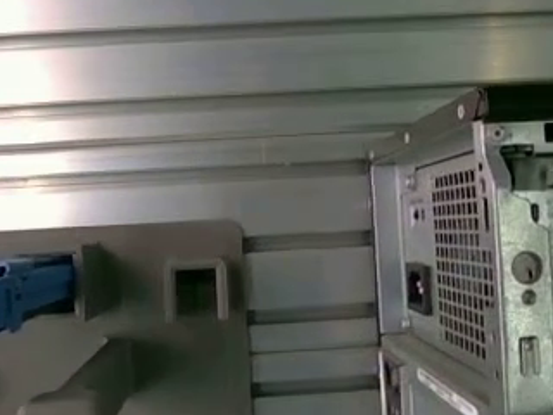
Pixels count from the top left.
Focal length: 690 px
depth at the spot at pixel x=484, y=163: 21.6 cm
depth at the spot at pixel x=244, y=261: 37.5 cm
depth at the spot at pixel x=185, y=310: 35.0 cm
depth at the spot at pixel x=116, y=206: 37.0 cm
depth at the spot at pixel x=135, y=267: 36.5 cm
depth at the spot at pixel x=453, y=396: 25.3 cm
